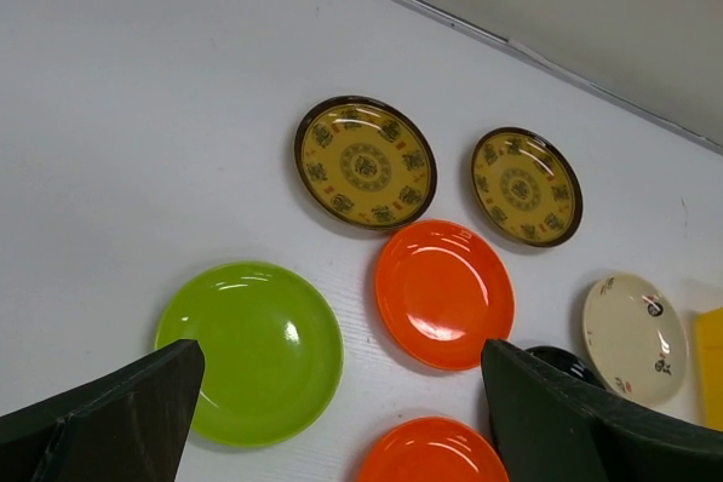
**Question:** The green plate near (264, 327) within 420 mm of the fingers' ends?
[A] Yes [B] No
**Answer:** A

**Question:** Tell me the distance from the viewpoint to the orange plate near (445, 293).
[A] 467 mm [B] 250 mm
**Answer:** A

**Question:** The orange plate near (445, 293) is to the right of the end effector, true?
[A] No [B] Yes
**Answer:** B

